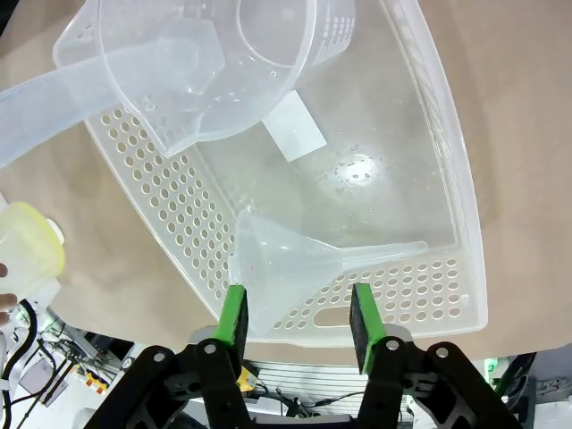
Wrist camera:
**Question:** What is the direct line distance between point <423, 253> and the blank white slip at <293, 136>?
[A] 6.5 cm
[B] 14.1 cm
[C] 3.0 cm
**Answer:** B

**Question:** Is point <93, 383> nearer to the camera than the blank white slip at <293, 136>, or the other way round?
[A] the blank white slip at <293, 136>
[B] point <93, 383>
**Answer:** A

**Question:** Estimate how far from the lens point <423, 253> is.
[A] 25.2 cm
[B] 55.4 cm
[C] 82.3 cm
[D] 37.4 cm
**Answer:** A

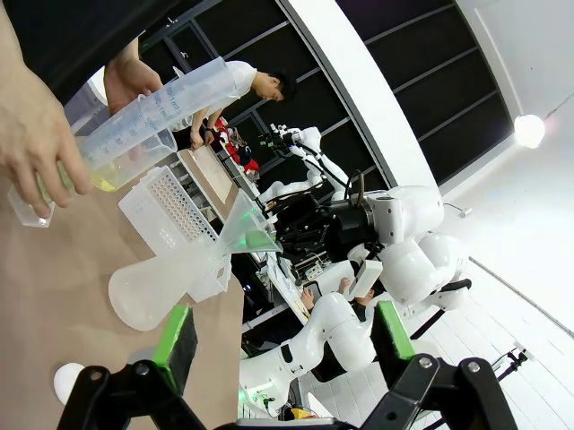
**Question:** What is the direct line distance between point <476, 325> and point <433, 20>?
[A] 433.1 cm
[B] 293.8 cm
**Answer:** A

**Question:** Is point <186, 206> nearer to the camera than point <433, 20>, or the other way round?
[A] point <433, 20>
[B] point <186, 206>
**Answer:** B

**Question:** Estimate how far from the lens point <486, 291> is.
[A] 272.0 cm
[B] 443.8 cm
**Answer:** A

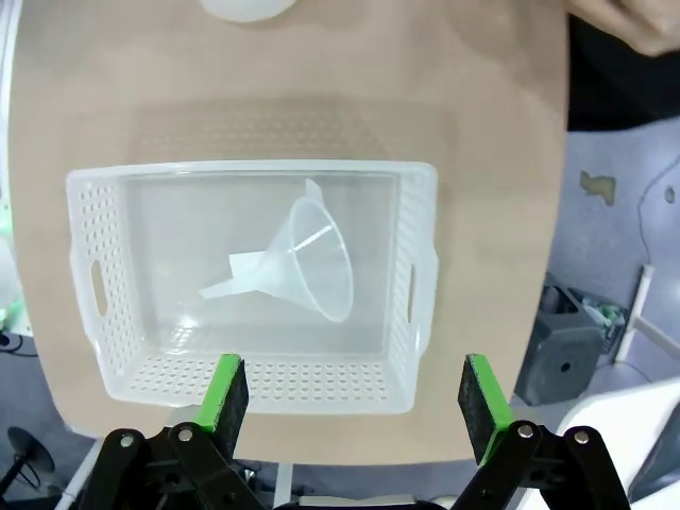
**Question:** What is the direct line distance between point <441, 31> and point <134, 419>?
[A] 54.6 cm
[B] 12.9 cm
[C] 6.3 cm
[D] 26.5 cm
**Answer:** A

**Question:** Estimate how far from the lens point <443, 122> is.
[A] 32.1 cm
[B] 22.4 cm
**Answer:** A

